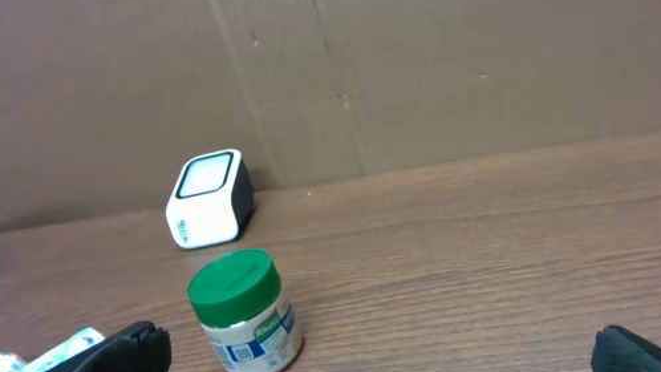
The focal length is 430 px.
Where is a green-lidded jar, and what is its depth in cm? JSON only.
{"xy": [235, 291], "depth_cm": 30.5}
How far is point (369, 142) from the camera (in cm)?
63.6
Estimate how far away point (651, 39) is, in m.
0.521
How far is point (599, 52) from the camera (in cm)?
53.6
